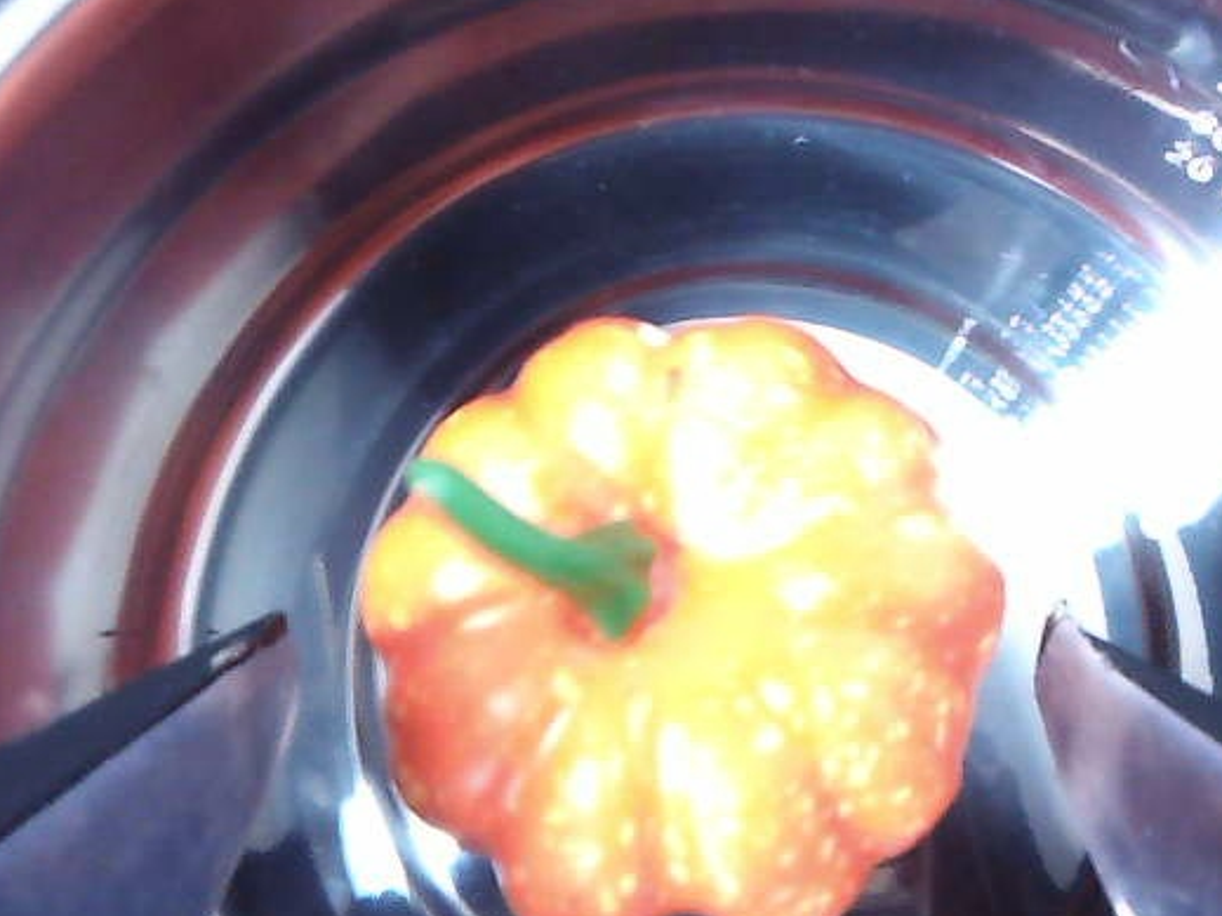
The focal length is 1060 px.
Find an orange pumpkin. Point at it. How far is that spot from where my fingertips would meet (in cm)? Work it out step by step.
Where the fingertips would meet: at (669, 641), depth ≈ 13.4 cm
Orange pumpkin: at (688, 629), depth ≈ 11.3 cm
Forward = object depth − fingertip depth = 11.3 − 13.4 = -2.1 cm
Right of the fingertips ≈ 0.2 cm
Down from the fingertips ≈ -0.5 cm
Straight-line distance = √(forward² + right² + down²) = √((-2.1)² + 0.2² + (-0.5)²) = 2.2 cm
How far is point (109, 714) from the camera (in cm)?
10.0
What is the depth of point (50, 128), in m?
0.130
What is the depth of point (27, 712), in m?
0.139
